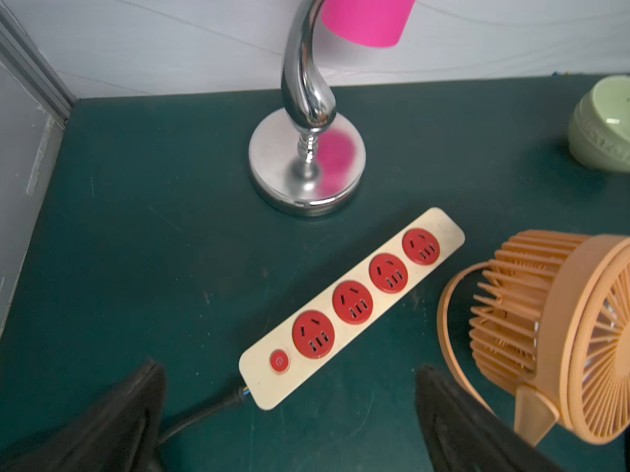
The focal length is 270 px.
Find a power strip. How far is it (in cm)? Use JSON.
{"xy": [293, 351], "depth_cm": 22.0}
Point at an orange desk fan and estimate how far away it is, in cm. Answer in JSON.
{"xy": [571, 325], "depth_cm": 15.1}
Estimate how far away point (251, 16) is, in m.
0.322
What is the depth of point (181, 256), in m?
0.284
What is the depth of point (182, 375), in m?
0.238
